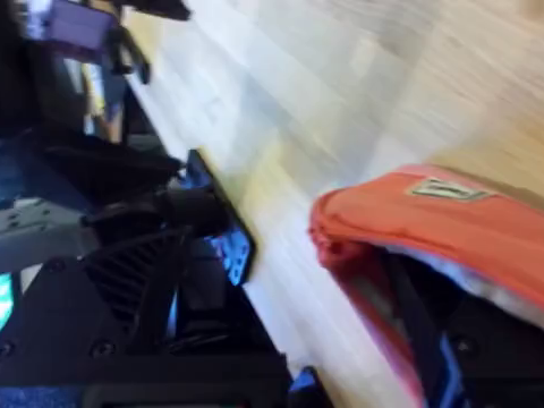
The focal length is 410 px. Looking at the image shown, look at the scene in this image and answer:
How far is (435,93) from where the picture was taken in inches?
9.53

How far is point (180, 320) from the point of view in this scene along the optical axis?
1491 mm

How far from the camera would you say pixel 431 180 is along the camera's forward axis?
0.22 m

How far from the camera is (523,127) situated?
20.2 centimetres

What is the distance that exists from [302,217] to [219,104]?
0.20 metres

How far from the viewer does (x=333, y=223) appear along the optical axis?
0.20m

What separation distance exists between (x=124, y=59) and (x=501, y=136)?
0.74 metres

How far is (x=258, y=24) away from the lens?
40.3cm

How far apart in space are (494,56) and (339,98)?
12.3 centimetres

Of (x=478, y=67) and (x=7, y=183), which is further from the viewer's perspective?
(x=7, y=183)

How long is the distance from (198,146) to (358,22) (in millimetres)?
327

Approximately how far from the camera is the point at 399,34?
260mm

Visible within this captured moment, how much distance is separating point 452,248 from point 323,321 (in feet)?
0.71

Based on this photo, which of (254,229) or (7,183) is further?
(7,183)

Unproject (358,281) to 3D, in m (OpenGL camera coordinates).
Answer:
(0.038, -0.034, -0.183)

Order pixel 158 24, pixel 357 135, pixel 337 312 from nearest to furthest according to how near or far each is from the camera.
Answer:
pixel 357 135
pixel 337 312
pixel 158 24

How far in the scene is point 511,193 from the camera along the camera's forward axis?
0.688 ft

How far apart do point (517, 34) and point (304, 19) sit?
183 millimetres

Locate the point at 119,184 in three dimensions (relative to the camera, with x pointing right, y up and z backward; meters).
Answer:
(-0.099, 0.013, -0.272)

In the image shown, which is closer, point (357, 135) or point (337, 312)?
point (357, 135)

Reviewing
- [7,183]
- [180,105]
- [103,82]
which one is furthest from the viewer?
[7,183]

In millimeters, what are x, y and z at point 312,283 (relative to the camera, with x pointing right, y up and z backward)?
(36, -72, -371)

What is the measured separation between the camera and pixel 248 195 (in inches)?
18.09
